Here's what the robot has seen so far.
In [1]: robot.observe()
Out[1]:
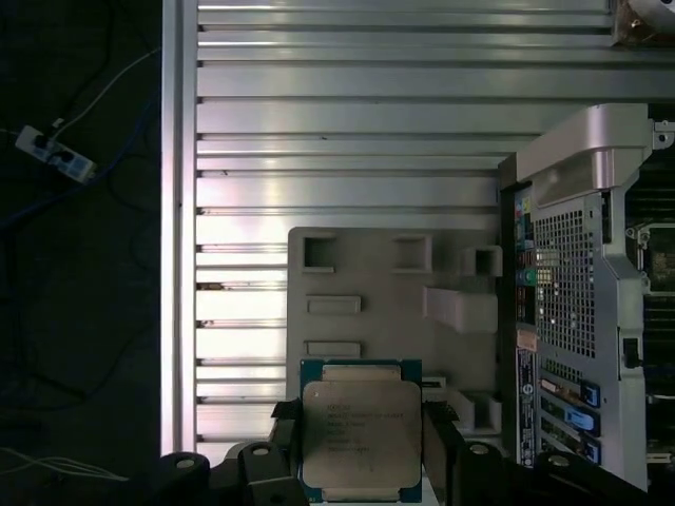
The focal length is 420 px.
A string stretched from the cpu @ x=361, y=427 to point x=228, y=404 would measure 329 millimeters.
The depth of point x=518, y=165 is 386 millimeters.
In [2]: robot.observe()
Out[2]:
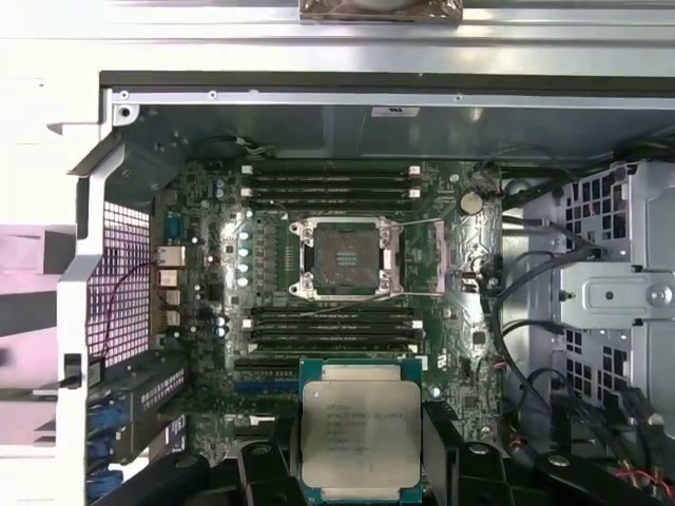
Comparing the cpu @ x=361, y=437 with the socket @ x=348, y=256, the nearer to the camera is the cpu.
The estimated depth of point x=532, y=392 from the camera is 360 millimeters.
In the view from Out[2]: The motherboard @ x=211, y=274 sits 379 millimeters from the camera.
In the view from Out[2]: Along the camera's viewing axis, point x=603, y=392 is 332 millimeters out.
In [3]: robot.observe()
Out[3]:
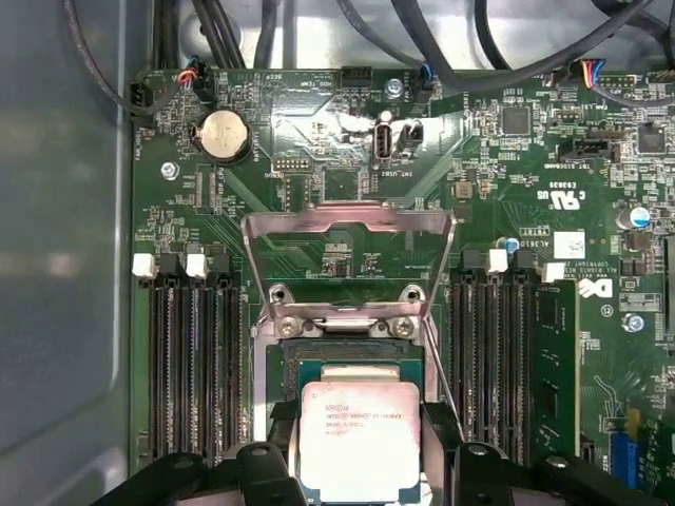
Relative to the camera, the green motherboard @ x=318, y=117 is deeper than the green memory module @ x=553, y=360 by 23 millimeters.
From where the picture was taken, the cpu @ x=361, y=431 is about 145 millimeters away.
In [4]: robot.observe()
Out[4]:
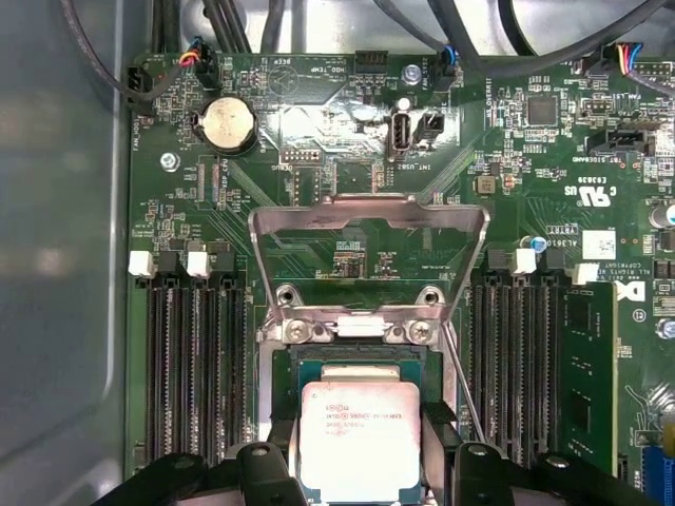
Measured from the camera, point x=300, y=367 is 150 millimeters away.
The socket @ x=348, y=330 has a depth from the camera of 160 millimeters.
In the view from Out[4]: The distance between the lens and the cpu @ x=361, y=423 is 145 millimeters.
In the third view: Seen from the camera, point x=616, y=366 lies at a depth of 175 millimeters.
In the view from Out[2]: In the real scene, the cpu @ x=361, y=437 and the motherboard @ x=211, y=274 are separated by 269 millimeters, point to point.
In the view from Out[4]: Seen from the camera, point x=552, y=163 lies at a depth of 164 millimeters.
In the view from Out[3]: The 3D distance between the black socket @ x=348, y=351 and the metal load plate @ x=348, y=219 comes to 56 millimeters.
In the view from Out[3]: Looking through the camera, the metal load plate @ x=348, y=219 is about 177 millimeters away.
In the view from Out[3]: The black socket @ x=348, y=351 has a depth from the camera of 157 millimeters.
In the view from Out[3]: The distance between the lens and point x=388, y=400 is 146 millimeters.
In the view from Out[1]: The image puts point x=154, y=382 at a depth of 1218 millimeters.
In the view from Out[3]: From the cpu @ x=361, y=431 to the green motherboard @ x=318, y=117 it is 125 millimeters.
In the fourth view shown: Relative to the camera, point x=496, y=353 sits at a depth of 161 millimeters.
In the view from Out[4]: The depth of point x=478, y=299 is 162 millimeters.
